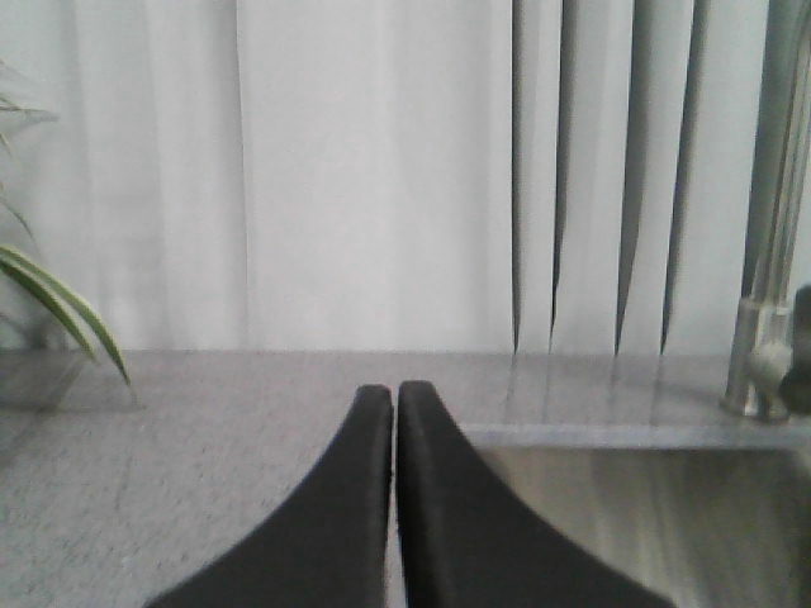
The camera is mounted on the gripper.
Which direction and how far sideways to align the fingertips with the plant leaf at (85, 310) in metres? -> Left 0.219 m
How far forward is the plant leaf at (85, 310), measured from the fingertips along where the gripper points in metres? -> 0.319 m
